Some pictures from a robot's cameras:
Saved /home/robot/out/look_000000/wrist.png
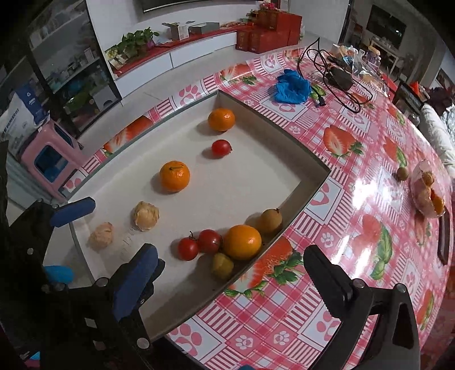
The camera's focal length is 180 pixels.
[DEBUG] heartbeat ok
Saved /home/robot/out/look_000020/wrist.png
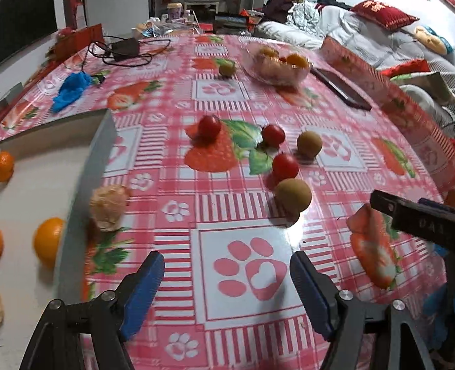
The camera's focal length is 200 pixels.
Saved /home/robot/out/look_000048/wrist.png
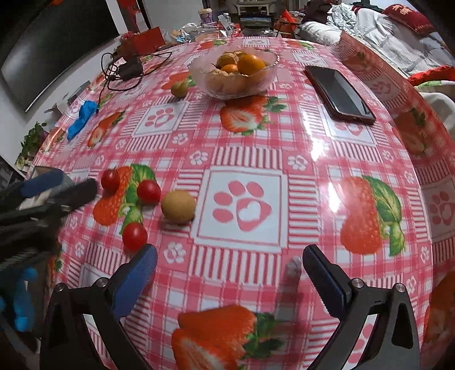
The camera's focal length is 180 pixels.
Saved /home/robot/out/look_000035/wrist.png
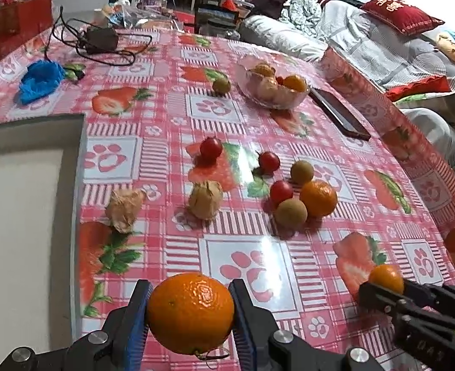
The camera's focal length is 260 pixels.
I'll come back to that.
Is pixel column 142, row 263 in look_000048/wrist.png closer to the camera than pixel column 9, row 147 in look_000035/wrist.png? Yes.
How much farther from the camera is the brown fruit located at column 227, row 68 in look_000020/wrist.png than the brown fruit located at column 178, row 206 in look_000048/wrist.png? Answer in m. 0.158 meters.
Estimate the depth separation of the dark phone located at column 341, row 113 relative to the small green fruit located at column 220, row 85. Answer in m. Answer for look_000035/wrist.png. 0.090 meters.
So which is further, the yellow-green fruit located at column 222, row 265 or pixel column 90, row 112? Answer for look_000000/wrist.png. Pixel column 90, row 112.
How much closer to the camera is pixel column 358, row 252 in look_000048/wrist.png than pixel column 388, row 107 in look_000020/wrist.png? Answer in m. 0.212 meters.
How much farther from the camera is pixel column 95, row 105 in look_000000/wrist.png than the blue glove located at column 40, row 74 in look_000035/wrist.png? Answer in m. 0.625 meters.
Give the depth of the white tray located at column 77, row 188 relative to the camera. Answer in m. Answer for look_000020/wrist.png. 0.108 meters.
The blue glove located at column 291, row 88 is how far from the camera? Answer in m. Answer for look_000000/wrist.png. 0.293 meters.
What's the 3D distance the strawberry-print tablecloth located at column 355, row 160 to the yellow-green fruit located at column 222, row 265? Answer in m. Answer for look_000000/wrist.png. 0.259 meters.
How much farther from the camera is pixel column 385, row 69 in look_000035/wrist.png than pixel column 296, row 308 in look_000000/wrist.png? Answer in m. 1.316 meters.
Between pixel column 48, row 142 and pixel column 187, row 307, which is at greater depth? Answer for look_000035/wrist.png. Pixel column 48, row 142.
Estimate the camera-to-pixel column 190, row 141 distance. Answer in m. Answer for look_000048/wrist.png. 0.181 meters.
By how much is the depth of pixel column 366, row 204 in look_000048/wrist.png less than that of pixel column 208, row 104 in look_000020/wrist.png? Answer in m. 0.111 meters.
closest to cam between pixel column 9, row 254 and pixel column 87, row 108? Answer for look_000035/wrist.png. Pixel column 9, row 254.
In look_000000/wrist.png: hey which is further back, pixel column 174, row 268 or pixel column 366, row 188 Pixel column 366, row 188.
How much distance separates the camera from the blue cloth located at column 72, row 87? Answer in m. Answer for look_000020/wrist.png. 0.253 meters.
